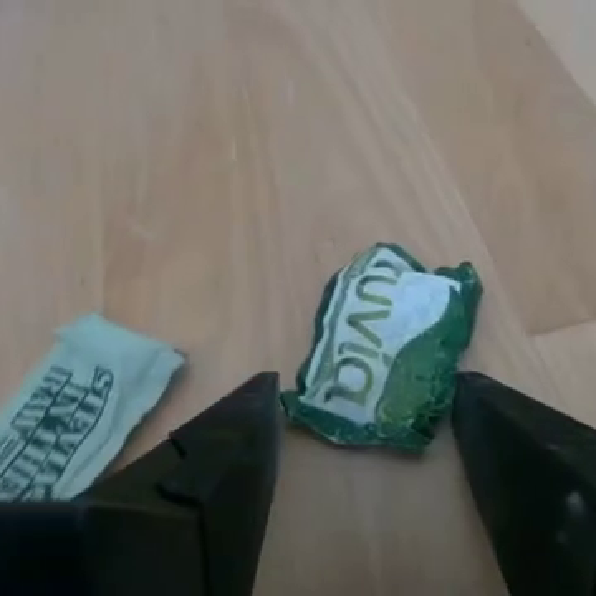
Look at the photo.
how wide the Truvia sachet is? roughly 3.1 cm
how long is the thing, the Truvia sachet roughly 4.4 cm
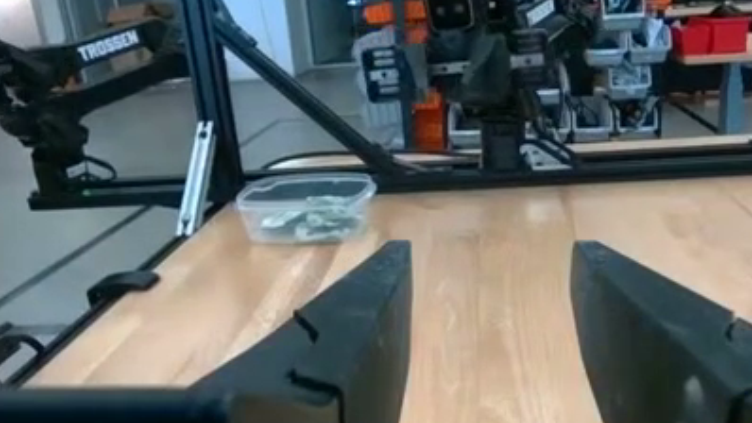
how long is the thing, the bin roughly 13.5 cm
